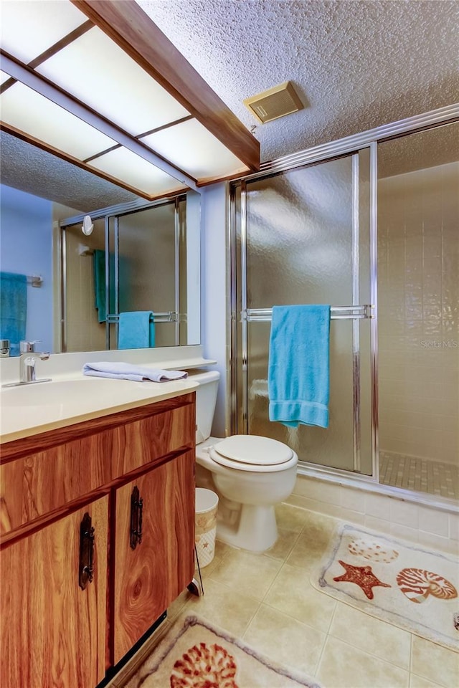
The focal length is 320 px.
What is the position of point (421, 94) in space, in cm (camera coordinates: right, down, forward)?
(85, -111, 142)

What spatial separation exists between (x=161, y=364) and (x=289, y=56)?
145cm

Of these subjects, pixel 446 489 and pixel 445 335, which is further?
pixel 445 335

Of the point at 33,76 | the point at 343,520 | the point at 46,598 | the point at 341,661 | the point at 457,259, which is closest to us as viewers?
the point at 46,598

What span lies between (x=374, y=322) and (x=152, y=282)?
122 centimetres

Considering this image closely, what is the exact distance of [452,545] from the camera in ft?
4.81

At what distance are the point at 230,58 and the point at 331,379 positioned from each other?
1.52m

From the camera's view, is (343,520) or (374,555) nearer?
(374,555)

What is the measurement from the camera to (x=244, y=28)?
1.12m

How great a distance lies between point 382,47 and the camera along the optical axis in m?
1.18

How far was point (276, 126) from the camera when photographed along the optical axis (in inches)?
64.1

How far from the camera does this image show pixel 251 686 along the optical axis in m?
0.89

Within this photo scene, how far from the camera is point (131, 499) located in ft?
2.76

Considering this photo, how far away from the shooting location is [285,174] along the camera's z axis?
1889 millimetres

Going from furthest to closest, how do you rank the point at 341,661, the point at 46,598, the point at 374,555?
the point at 374,555 > the point at 341,661 > the point at 46,598

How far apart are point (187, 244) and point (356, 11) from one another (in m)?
1.26

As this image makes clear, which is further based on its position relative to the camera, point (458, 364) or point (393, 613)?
point (458, 364)

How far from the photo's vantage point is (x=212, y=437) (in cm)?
189

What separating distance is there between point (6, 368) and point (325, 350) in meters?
1.40

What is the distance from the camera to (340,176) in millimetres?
1738

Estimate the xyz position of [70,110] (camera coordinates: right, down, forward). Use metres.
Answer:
(-0.64, -0.95, 1.29)

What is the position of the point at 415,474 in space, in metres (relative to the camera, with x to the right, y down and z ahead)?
(1.15, 0.80, 1.96)

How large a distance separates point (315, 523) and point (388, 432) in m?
1.02
